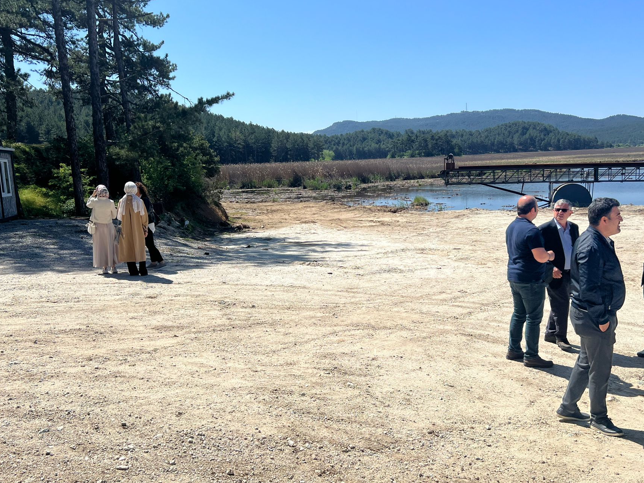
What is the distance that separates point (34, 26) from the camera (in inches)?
918

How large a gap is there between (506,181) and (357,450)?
136ft

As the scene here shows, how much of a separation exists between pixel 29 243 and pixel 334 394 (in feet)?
38.1

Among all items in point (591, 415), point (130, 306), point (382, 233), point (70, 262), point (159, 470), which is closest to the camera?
point (159, 470)

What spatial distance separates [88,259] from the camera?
498 inches

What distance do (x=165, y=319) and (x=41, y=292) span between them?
276 centimetres

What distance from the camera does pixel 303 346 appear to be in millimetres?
6647

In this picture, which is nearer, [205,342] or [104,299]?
[205,342]

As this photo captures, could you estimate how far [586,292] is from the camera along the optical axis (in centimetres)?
433

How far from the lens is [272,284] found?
10628 millimetres

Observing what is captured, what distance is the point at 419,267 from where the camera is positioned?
42.0 feet

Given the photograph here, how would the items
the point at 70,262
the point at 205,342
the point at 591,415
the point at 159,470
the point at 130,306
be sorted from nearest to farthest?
the point at 159,470 → the point at 591,415 → the point at 205,342 → the point at 130,306 → the point at 70,262

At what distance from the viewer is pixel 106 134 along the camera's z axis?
90.1ft

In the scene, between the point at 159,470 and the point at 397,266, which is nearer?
the point at 159,470

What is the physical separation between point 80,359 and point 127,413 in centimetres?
160

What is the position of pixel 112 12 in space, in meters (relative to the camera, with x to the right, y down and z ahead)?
(-9.30, -10.15, 25.17)

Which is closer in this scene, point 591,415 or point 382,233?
point 591,415

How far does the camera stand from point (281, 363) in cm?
603

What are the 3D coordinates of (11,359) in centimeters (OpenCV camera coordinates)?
(-324, 123, 582)

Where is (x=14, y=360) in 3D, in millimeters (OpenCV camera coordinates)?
(-3181, 1238, 5773)

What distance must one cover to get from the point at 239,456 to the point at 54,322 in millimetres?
4370

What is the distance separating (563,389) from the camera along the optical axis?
5.46 meters

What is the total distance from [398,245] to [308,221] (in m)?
9.55
